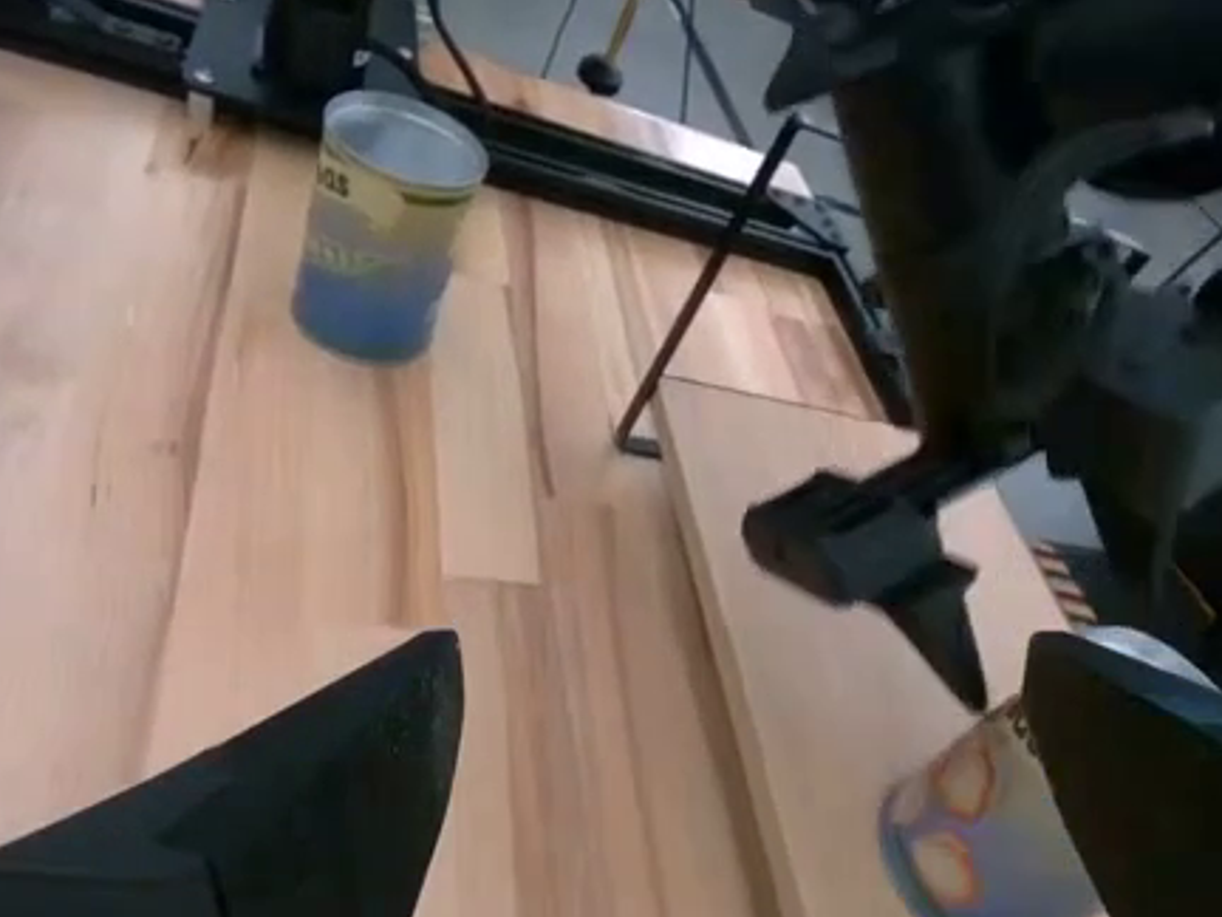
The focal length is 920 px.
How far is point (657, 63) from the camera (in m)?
3.06
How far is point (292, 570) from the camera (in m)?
0.34
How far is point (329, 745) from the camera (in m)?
0.07
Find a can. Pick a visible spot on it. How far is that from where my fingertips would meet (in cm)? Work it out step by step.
Where the fingertips would meet: pixel (760, 662), depth ~ 10.9 cm
Can: pixel (400, 174), depth ~ 36.6 cm
Ahead = object depth - fingertip depth = 36.6 - 10.9 = 25.7 cm
Right of the fingertips ~ -11.9 cm
Down from the fingertips ~ -15.1 cm
Total distance = sqrt(ahead**2 + right**2 + down**2) = sqrt(25.7**2 + (-11.9)**2 + (-15.1)**2) = 32.1 cm
